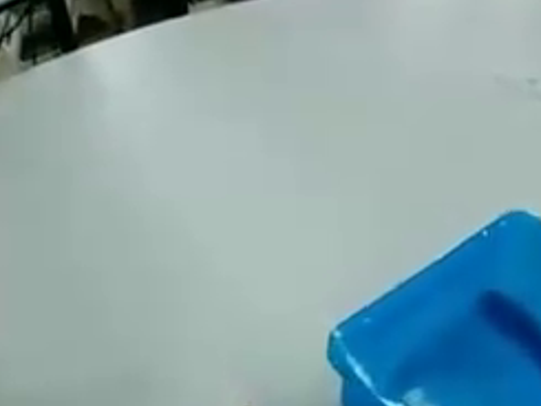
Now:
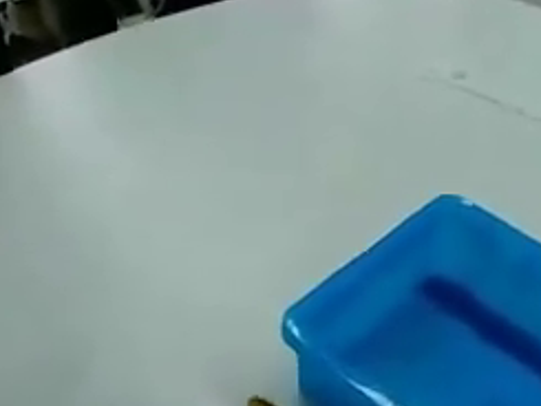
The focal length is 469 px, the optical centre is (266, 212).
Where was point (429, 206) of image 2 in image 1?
[500, 221]
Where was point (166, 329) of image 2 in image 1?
[209, 331]
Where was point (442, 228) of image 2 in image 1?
[511, 244]
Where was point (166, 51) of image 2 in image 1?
[233, 39]
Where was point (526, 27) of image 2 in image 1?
out of view
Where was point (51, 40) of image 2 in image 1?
[119, 21]
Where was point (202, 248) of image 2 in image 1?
[254, 246]
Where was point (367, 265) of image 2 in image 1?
[427, 282]
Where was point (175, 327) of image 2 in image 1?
[219, 329]
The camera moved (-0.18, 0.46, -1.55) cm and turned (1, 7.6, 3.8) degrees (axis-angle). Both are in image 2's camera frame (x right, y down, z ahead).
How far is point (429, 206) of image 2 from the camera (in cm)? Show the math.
Match in image 1: (500, 221)
Lens distortion: too large to triangulate
Estimated depth ≈ 22.3 cm
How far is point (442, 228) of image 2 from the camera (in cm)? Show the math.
Match in image 1: (511, 244)
Lens distortion: too large to triangulate
Estimated depth ≈ 22.7 cm
